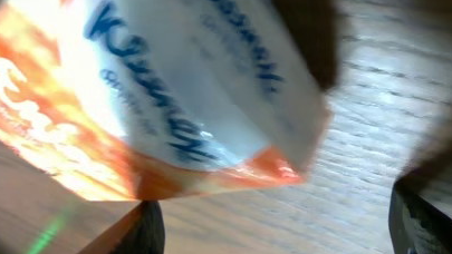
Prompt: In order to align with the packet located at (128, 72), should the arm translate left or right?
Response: left

